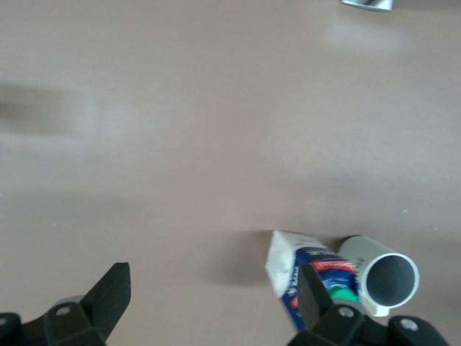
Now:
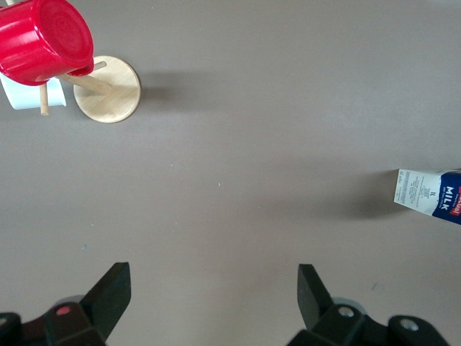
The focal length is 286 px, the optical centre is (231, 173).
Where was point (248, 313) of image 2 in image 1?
out of view
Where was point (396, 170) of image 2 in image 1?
[272, 231]
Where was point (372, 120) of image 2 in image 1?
[245, 169]
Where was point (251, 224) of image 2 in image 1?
[91, 278]
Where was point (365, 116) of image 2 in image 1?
[237, 164]
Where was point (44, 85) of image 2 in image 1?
out of view
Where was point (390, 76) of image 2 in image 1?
[270, 120]
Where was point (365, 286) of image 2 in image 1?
out of view
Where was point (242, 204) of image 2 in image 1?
[82, 252]
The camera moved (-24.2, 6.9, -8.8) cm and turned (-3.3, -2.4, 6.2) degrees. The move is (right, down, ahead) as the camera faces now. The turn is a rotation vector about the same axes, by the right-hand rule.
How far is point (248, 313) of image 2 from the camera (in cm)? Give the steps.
Match in image 1: out of view, so can't triangulate
Estimated depth ≈ 62.1 cm
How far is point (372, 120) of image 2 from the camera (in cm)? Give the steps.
Match in image 1: (245, 169)
Lens distortion: small
Without the rotation = (245, 169) rotated by (3.3, 2.4, -6.2) degrees = (256, 150)
Shift in x = 256 - 372 = -116 px
Pixels from centre = 256 - 231 = 25 px
Depth = (focal length · move right - pixels from centre · move ahead) / shift = (286 · (-24.2) - 25 · (-8.8)) / (-116) = (-6921.2 - (-220)) / (-116) = -6701.2 / (-116) = 57.8 cm
